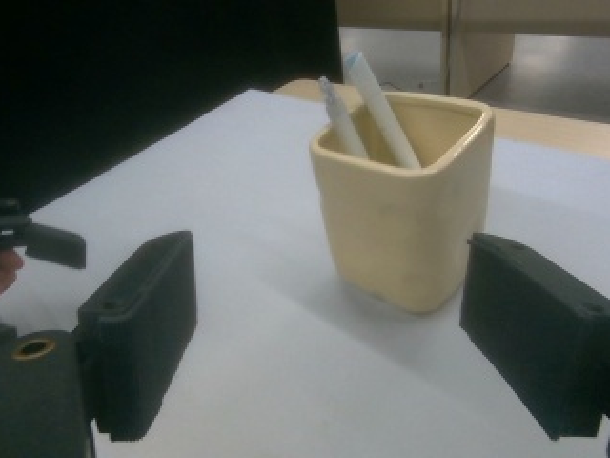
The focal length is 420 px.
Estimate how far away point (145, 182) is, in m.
0.480
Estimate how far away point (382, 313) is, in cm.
27.3
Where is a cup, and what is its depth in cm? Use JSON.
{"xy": [403, 195], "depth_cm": 20.2}
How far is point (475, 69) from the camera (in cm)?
179.2
